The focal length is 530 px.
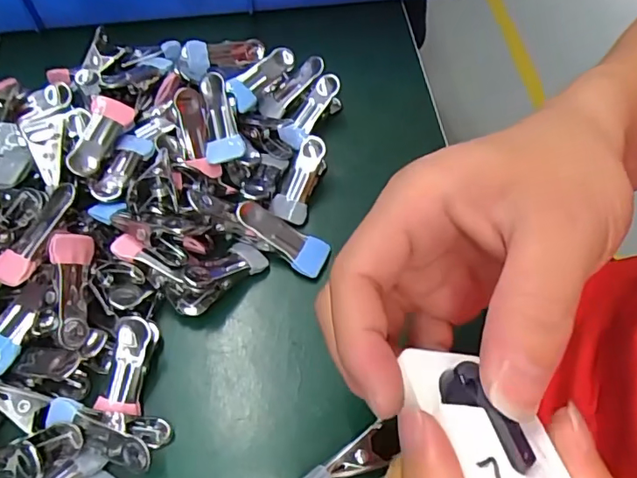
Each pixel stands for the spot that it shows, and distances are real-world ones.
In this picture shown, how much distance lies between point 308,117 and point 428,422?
0.234m

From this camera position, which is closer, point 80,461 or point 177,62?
point 80,461

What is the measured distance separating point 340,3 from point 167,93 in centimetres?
16.6

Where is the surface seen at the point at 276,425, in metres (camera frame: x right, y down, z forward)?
(-0.020, 0.088, 0.252)

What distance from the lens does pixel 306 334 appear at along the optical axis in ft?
0.901

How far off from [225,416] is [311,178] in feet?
0.449

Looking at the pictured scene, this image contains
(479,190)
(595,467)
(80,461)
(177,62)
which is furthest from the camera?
(177,62)

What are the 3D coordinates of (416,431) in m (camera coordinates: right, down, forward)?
(0.026, 0.050, 0.138)

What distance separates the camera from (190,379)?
0.264 m

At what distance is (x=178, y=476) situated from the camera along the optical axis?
0.240 meters

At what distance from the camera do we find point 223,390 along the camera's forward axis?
261 millimetres

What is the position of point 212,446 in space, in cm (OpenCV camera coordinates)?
(-4.9, 9.6, 24.8)

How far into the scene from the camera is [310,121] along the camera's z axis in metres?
0.331

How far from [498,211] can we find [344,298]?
0.059 metres

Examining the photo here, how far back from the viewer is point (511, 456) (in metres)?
0.140

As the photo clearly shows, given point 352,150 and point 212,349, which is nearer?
point 212,349

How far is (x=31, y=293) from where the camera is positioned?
255mm

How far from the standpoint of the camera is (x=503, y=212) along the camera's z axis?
0.576ft

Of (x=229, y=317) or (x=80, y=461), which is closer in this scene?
(x=80, y=461)

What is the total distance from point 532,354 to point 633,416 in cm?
21.6

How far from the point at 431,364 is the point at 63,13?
35.5cm

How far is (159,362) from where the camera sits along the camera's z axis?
0.269 m

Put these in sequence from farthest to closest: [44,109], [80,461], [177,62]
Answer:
[177,62] → [44,109] → [80,461]
